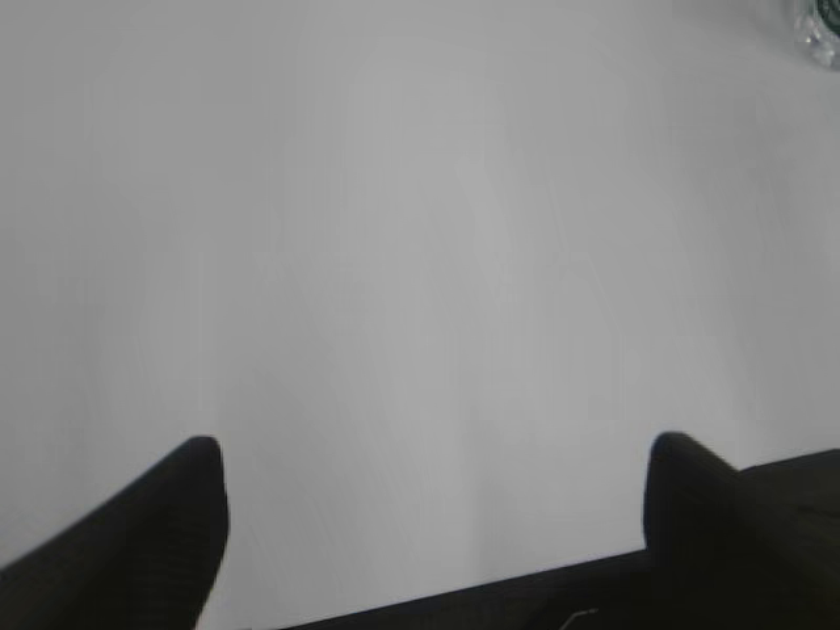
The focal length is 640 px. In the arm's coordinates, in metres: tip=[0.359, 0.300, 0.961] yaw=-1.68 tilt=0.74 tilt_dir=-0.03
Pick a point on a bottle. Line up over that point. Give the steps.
Bottle: pixel (820, 29)
Spot straight below the gripper: (457, 518)
Offset right in the picture ~ 0.210 m
Offset up in the picture ~ 0.263 m
Picture right, in the arm's axes = (cos(yaw), sin(yaw)) = (cos(-1.68), sin(-1.68)) = (-0.109, -0.994)
Picture up, in the arm's axes = (-sin(yaw), cos(yaw)) = (0.994, -0.109)
Move = offset right * picture right + offset up * picture up = 0.210 * (-0.109, -0.994) + 0.263 * (0.994, -0.109) = (0.239, -0.237) m
Target = tip + move = (0.359, 0.300) + (0.239, -0.237) = (0.598, 0.063) m
Distance to move = sqrt(0.239**2 + (-0.237)**2) = 0.337 m
Already lined up (within 0.02 m)? 0.337 >= 0.02, so no
